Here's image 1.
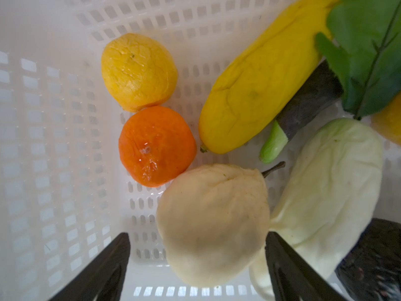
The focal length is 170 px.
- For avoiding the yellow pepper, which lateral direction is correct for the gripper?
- Left.
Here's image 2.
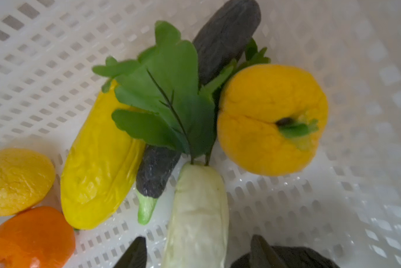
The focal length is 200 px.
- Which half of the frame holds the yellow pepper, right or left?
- Left.
